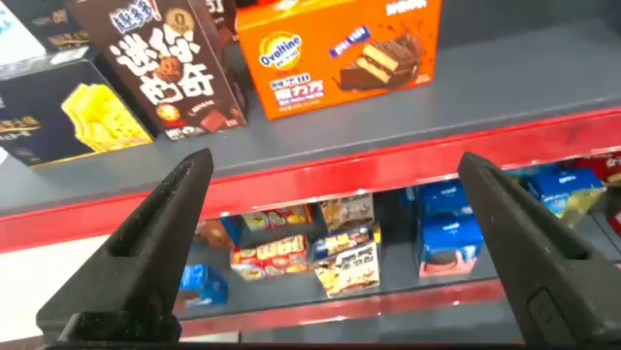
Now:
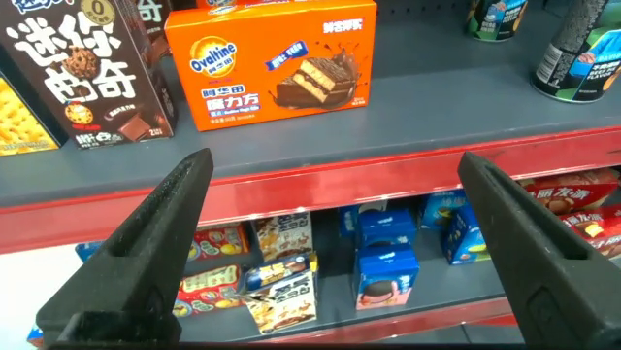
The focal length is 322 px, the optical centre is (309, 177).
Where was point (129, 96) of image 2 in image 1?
[208, 94]
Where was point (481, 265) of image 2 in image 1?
hidden
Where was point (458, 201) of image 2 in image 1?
[529, 170]
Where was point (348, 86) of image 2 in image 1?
[412, 64]
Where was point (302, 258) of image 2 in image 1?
[365, 229]
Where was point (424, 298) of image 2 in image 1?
[490, 268]
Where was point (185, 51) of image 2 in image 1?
[255, 48]
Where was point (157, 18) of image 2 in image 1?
[220, 9]
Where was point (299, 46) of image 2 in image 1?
[362, 31]
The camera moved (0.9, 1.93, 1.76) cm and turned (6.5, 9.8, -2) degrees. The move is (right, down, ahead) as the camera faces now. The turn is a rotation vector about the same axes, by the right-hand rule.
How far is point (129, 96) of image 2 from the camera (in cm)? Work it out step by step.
Match in image 1: (208, 94)
Lens distortion: small
Without the rotation = (208, 94) rotated by (-6.5, -9.8, 2) degrees = (149, 123)
Shift in y = 123 - 96 = 27 px
Pixels from centre = 123 - 177 = -54 px
Depth = (focal length * move down - pixels from centre * move ahead) / shift = (322 * 1.93 - (-54) * 1.76) / 27 = (621.46 - (-95.04)) / 27 = 716.5 / 27 = 26.5 cm
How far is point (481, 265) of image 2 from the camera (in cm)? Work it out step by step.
Match in image 1: hidden, so can't triangulate
Estimated depth ~ 65.6 cm
